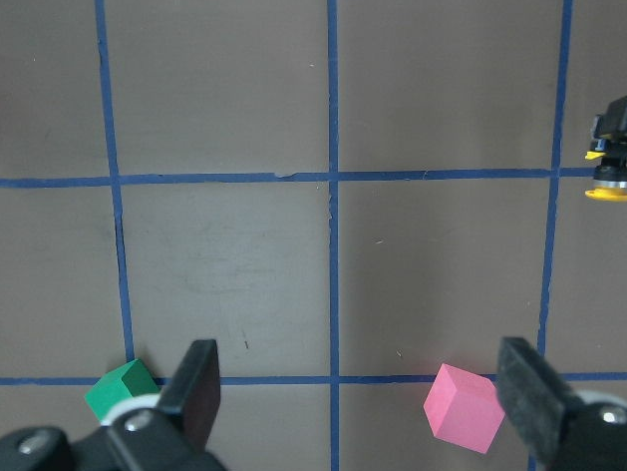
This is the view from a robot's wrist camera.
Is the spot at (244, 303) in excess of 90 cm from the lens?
Nope.

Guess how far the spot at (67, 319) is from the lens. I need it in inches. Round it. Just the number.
21

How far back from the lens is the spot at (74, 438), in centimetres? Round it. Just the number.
57

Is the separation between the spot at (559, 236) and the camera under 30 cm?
Nope.

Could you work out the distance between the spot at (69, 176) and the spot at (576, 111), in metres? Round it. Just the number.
0.55

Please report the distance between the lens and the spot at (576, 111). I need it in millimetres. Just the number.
483

